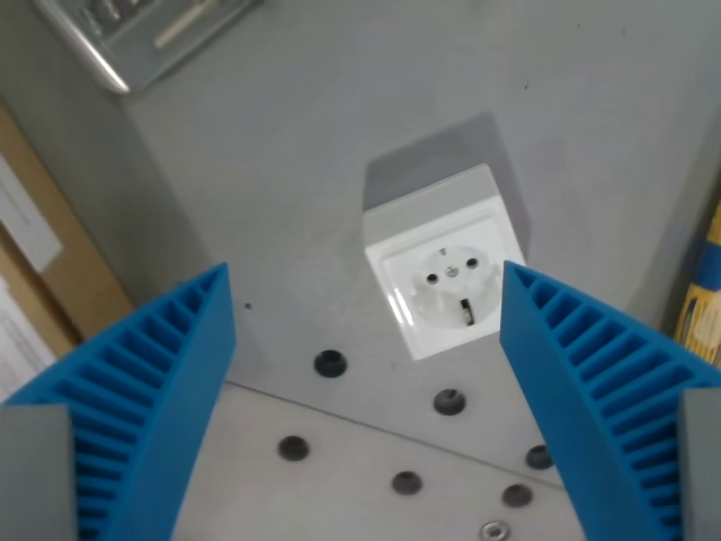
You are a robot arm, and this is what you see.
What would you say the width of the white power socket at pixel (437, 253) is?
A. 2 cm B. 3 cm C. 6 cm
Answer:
C. 6 cm
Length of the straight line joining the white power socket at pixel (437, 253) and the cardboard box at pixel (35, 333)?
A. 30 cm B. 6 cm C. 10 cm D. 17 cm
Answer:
D. 17 cm
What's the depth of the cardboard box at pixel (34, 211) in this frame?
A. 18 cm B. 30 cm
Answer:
B. 30 cm
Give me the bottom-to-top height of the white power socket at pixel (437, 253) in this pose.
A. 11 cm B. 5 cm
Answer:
B. 5 cm
